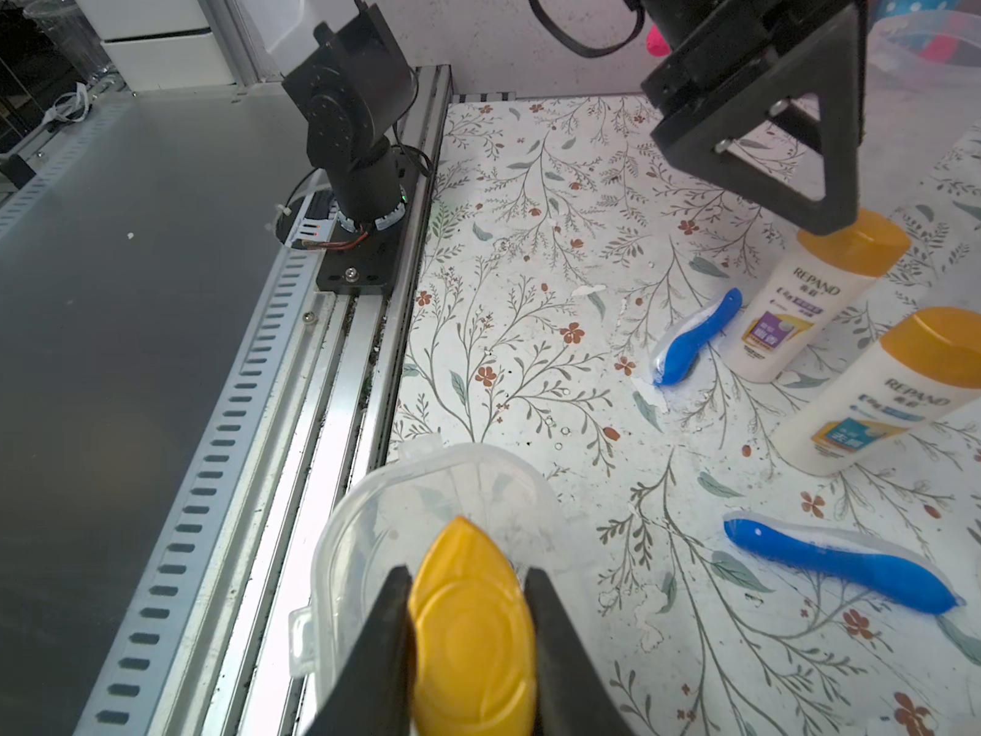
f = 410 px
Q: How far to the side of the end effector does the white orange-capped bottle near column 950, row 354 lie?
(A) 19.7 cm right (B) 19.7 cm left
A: A
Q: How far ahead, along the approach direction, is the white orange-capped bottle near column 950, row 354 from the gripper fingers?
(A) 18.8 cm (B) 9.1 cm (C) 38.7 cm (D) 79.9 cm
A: B
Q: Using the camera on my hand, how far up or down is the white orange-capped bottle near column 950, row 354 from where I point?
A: 1.4 cm up
